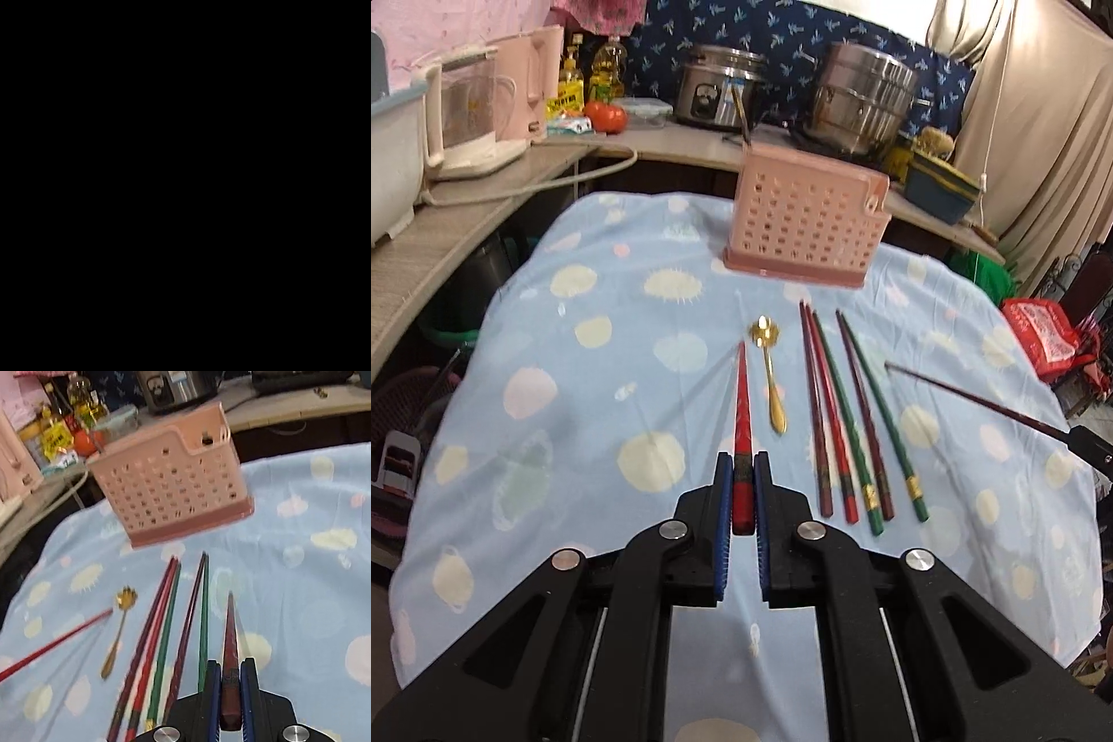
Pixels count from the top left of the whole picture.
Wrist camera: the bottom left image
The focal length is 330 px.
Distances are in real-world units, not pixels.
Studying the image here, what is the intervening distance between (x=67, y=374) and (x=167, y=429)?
1.101 m

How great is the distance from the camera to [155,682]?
280 mm

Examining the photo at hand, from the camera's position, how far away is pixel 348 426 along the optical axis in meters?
0.722

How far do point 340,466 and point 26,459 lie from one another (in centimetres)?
76.3

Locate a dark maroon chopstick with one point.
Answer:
(230,642)

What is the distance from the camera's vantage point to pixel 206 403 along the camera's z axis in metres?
0.964

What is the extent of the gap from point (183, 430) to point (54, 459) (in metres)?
0.725

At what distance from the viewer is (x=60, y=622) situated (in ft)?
1.347

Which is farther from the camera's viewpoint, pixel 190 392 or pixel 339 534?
pixel 190 392

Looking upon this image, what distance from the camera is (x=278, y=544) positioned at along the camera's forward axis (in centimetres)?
34.7

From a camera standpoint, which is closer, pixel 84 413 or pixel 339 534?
pixel 339 534

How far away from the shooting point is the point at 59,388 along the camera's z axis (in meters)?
1.194

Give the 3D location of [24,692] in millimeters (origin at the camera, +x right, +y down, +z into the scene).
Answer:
(-200, 155, 340)

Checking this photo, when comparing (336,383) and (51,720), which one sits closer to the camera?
(51,720)

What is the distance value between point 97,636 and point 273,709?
316 millimetres

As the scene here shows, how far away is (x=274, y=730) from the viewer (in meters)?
0.072

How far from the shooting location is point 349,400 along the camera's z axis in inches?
24.19

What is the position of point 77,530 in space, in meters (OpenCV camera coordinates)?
(-0.198, -0.050, 0.581)
